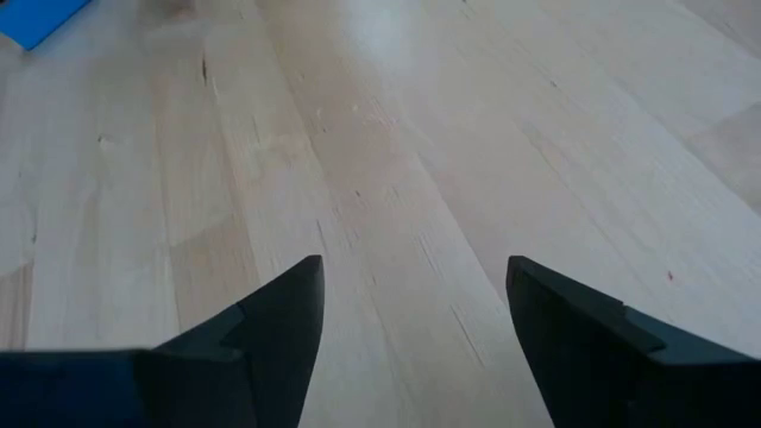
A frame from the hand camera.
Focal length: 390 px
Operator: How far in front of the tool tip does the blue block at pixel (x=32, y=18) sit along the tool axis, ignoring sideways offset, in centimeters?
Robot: 28.6
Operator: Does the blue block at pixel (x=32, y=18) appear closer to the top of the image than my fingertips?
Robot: yes
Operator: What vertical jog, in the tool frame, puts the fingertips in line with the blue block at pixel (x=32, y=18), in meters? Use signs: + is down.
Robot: -0.098
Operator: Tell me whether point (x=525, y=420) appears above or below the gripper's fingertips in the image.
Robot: below
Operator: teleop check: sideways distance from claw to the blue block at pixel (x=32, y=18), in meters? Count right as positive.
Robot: -0.321
